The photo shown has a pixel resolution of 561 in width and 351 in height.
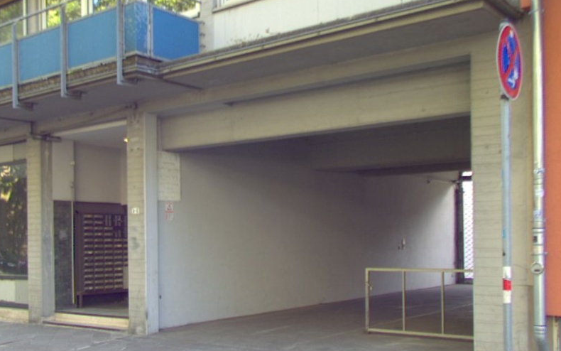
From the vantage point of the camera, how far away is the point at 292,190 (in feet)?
47.8

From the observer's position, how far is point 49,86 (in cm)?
1005

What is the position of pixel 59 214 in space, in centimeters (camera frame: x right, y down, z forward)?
(-395, 66, 1231)

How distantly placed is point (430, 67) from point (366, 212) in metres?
8.55

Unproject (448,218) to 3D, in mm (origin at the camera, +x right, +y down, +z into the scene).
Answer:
(4787, 1252, 21815)

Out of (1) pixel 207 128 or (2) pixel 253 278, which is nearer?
(1) pixel 207 128

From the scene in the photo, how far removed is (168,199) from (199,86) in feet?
7.05

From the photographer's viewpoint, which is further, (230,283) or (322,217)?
(322,217)

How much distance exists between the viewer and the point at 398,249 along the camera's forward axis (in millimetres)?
18819

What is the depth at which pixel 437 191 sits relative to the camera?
21191mm

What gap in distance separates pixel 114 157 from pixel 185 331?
14.7ft

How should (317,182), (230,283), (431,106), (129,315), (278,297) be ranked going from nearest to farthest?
(431,106)
(129,315)
(230,283)
(278,297)
(317,182)

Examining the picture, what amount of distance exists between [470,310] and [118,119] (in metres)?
7.66

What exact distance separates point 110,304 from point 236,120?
516 centimetres

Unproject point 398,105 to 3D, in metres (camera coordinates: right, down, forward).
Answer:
(1.41, -0.82, 9.24)

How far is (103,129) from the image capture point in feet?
38.3

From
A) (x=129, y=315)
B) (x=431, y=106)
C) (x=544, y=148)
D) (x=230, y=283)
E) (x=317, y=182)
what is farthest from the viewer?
(x=317, y=182)

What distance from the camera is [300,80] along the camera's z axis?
30.9 ft

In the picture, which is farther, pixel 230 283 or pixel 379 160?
pixel 379 160

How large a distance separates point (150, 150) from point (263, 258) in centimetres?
368

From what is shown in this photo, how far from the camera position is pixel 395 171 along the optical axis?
16938 millimetres

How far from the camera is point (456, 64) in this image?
9.00 m

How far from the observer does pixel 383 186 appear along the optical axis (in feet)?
59.7
